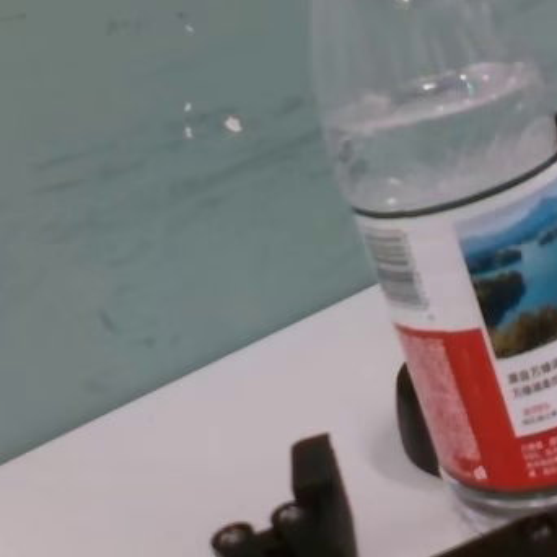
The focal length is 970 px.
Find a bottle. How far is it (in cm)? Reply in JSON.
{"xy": [451, 173], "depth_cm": 25.6}
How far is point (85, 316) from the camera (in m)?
0.533
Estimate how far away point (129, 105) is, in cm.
52.7
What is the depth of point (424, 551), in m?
0.337
